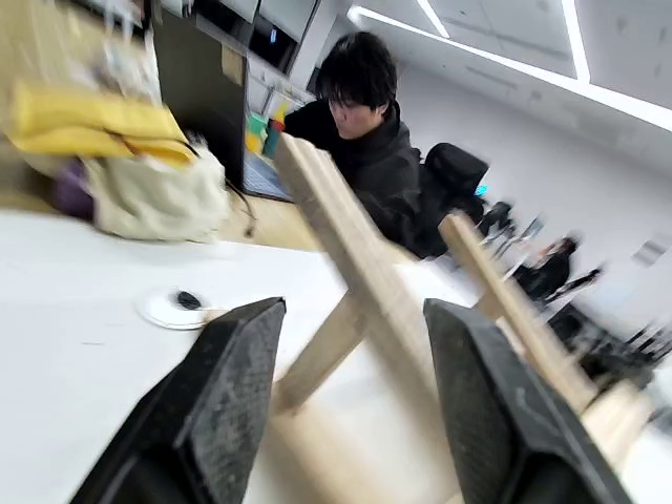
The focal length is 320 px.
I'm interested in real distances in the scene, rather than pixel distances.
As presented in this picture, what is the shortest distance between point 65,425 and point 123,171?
266 mm

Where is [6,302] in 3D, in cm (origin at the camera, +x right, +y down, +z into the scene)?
(-24.9, 2.0, 23.1)

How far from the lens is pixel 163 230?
364 mm

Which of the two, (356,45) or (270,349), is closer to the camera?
(270,349)

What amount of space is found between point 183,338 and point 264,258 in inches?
7.53

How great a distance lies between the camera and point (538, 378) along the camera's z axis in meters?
0.06

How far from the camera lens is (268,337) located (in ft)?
0.28

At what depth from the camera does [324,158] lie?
18.8 cm

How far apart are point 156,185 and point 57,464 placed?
0.904 feet

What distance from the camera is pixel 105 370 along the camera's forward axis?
223 mm

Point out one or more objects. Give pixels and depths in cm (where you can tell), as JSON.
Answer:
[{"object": "legs", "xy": [358, 261]}, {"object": "cream cloth", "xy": [158, 194], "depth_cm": 35.3}]

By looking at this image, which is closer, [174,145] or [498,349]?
[498,349]

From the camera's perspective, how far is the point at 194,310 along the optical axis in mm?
308

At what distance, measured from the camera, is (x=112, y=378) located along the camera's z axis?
0.724ft

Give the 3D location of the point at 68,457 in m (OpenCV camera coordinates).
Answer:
(-0.152, 0.099, 0.172)

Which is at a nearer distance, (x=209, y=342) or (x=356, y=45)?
(x=209, y=342)

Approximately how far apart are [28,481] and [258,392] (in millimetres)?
177

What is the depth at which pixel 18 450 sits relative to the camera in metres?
0.16
